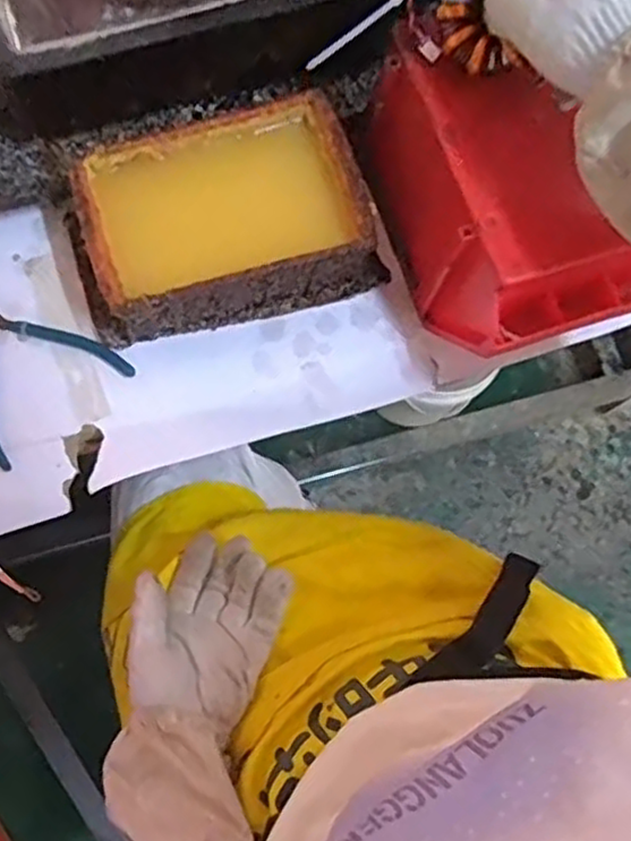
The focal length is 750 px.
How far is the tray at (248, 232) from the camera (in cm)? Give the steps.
Endpoints: (79, 266), (368, 188)
Actual size ~ 22.7 cm
Size in the image = sqrt((368 - 79)**2 + (266 - 188)**2) = 299 px
Depth = focal length * actual size / size in the image = 750 * 22.7 / 299 = 56.9 cm
